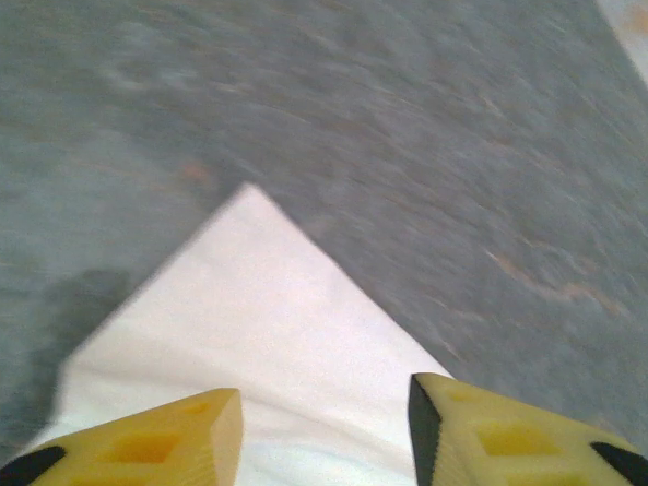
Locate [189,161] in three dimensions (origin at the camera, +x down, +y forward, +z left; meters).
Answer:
(-0.043, 0.225, 0.071)

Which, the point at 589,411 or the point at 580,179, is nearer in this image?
the point at 589,411

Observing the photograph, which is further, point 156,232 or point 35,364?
point 156,232

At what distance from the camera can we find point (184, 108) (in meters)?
0.23

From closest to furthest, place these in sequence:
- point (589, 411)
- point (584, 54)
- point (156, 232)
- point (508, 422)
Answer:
point (508, 422) → point (156, 232) → point (589, 411) → point (584, 54)

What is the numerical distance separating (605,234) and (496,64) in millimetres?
189

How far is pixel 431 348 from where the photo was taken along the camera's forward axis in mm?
287

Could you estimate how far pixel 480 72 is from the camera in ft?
1.11

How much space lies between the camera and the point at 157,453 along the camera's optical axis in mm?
71

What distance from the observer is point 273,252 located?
0.24 meters

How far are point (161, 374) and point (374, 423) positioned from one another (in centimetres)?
13.0

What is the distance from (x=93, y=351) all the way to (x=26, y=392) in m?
0.03

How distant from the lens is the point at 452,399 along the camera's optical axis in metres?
0.08

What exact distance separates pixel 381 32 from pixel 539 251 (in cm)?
21.1

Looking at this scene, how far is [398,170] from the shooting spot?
0.29m

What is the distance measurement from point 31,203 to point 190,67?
10.6 centimetres

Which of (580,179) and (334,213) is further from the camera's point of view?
(580,179)

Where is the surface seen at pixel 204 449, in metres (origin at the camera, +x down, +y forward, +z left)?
(0.033, 0.069, 0.019)

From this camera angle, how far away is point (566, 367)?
35.1 centimetres

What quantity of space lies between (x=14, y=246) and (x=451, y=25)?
324 mm

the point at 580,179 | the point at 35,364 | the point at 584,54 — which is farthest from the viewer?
the point at 584,54

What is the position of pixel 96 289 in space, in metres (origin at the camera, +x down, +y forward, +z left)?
(0.022, 0.198, 0.106)

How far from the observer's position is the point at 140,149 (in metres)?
0.21
